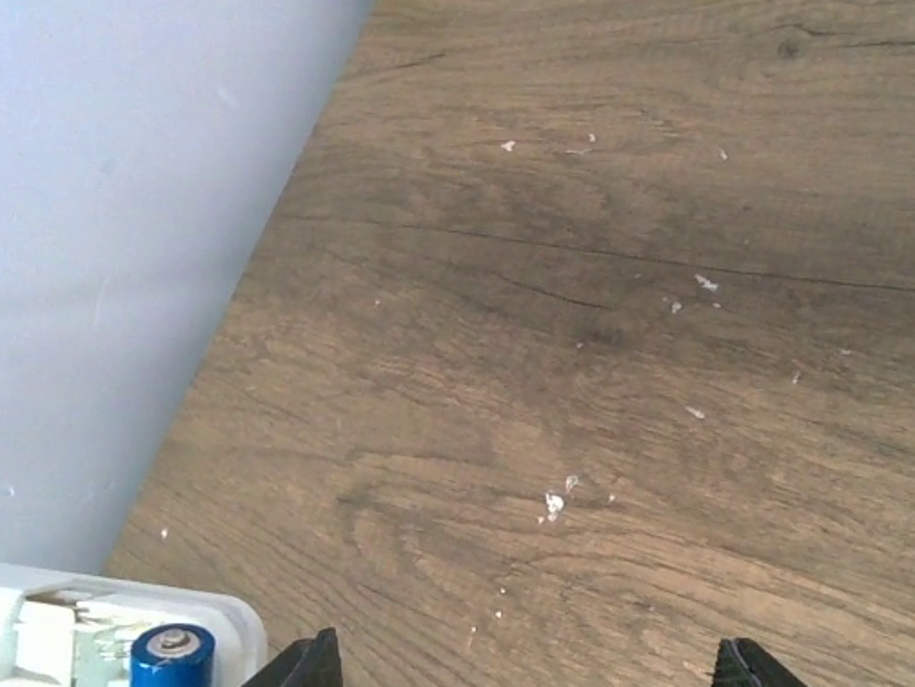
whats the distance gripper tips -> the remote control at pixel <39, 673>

8 cm

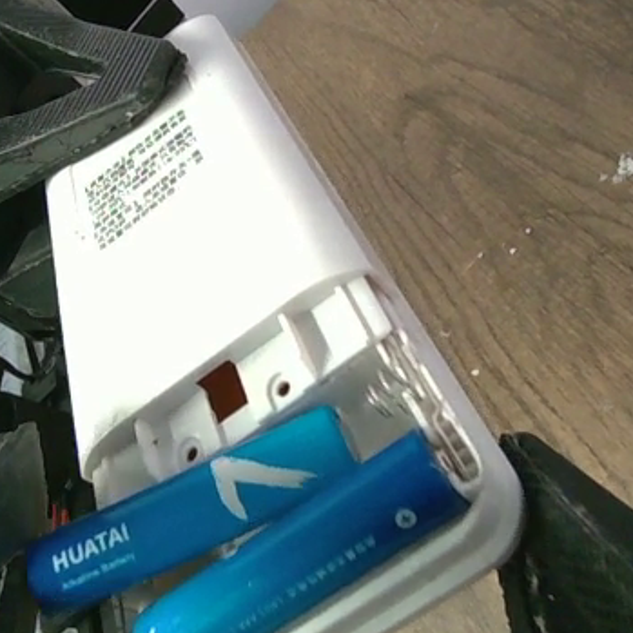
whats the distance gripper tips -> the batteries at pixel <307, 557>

2 cm

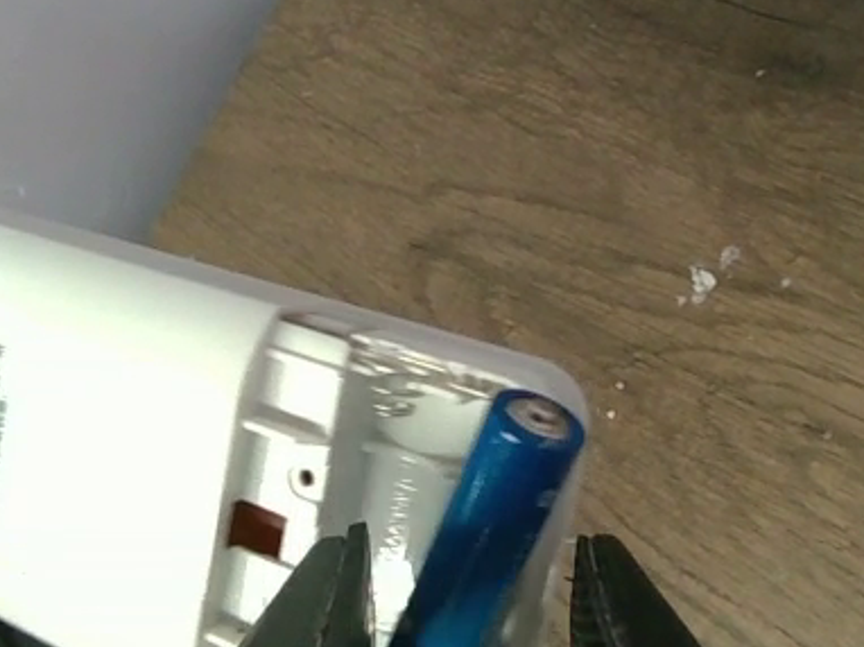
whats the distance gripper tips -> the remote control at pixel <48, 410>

6 cm

